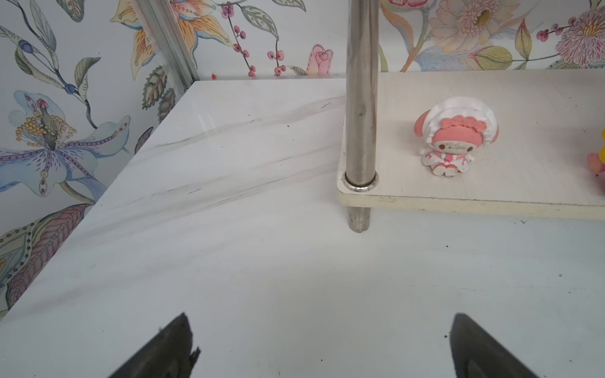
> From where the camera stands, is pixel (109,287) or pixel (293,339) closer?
pixel (293,339)
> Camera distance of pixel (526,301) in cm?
21.0 centimeters
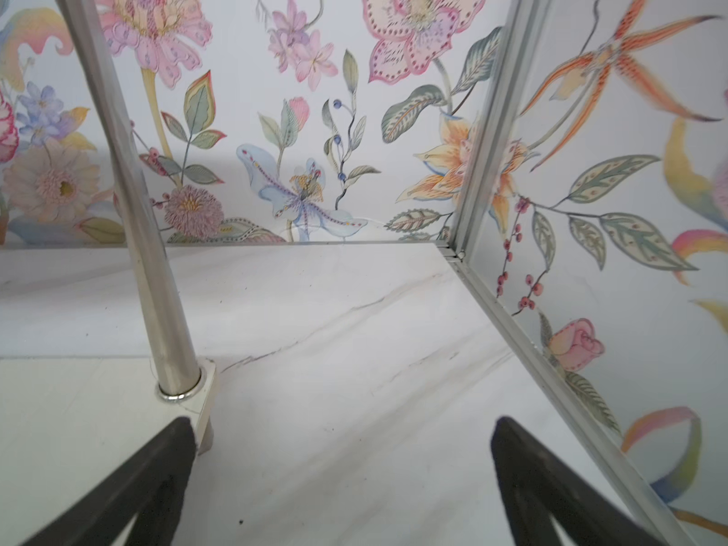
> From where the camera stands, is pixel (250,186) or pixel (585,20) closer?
pixel (585,20)
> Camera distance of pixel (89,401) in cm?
18.4 centimeters
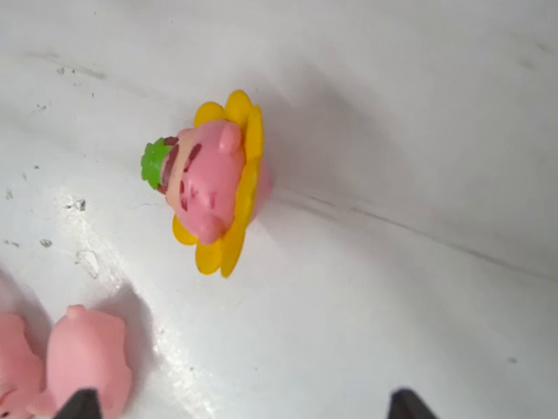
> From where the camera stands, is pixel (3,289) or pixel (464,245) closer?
pixel (464,245)
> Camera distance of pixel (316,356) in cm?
19.0 centimeters
